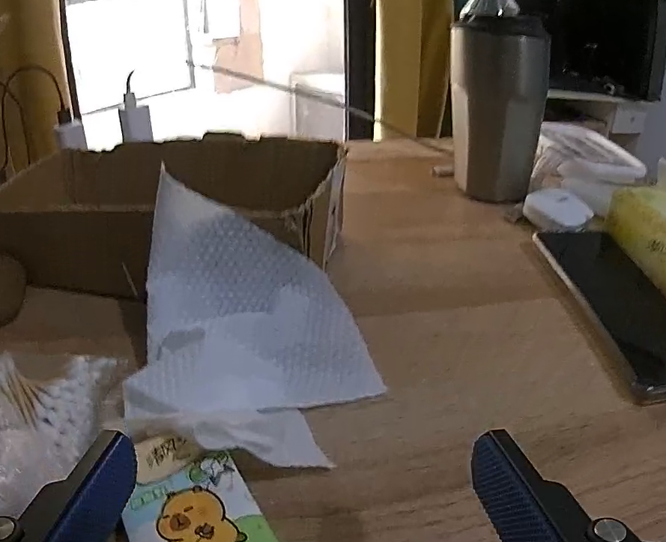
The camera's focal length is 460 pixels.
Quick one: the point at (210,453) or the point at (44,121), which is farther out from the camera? the point at (44,121)
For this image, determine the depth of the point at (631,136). ~150.6 cm
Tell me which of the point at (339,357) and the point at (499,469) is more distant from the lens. the point at (339,357)
